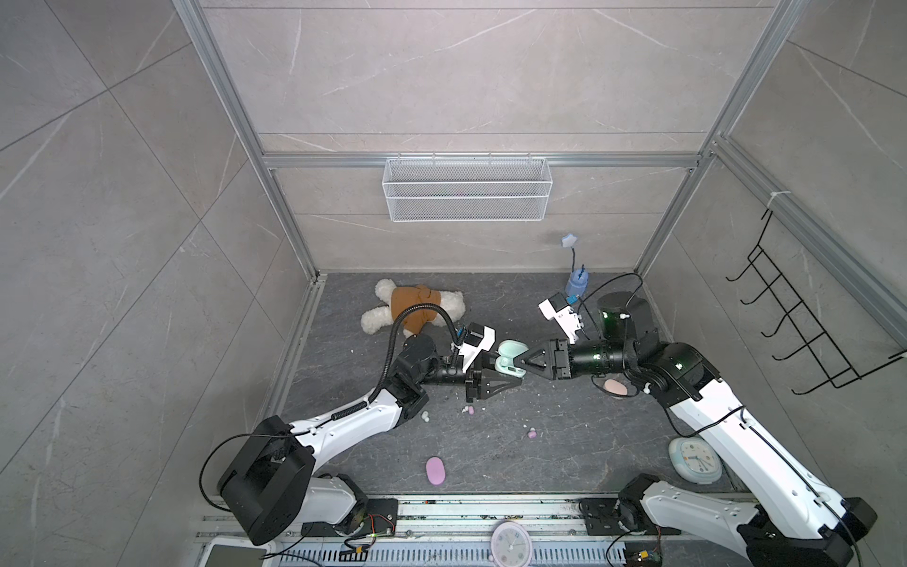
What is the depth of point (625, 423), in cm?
89.1
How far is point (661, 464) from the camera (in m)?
0.823
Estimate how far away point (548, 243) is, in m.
1.176
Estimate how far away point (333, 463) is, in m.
0.827
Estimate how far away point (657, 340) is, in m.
0.511
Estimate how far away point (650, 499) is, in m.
0.625
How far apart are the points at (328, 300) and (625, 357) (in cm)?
95.1
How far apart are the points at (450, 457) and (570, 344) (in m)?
0.450
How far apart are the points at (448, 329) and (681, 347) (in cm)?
34.7
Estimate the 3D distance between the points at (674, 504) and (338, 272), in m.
1.140
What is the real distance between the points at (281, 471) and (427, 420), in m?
0.493
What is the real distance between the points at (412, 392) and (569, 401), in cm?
49.8
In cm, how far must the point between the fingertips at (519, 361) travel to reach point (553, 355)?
8.9
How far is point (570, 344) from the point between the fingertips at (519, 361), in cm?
10.2
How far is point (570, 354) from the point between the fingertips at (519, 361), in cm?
10.3
